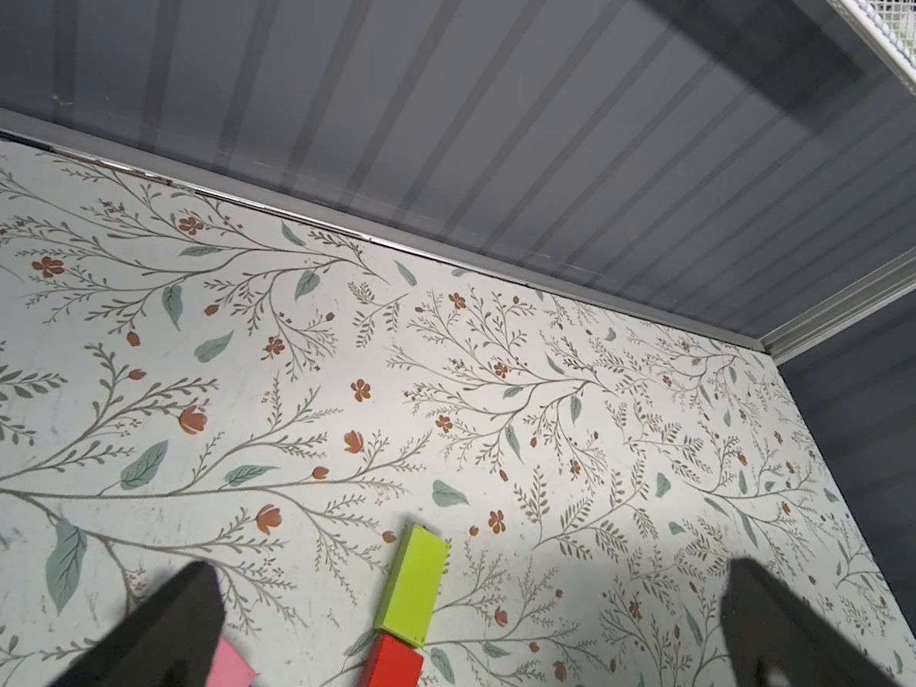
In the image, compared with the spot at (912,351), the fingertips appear lower.
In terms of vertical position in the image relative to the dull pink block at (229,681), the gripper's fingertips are further up.
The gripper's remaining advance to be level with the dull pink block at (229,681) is 8.3 cm.
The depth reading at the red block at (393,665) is 29.7 cm.
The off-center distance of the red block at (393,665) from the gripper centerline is 4.2 cm to the left.
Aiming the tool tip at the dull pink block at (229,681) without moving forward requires 11.7 cm to the left and 18.7 cm down.
